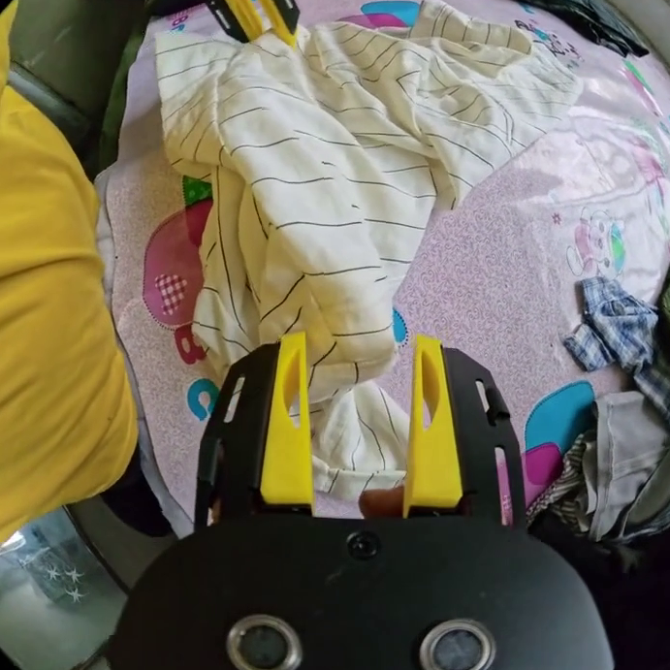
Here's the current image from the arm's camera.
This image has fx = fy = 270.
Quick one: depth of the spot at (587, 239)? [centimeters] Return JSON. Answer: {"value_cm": 21.8}
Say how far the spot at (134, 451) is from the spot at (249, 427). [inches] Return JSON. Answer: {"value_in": 10.9}
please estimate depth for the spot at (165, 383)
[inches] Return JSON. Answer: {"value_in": 9.7}
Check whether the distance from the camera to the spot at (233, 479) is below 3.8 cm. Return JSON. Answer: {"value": false}
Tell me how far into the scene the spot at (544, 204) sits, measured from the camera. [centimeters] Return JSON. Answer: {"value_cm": 22.0}
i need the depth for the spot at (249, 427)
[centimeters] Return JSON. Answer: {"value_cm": 7.7}
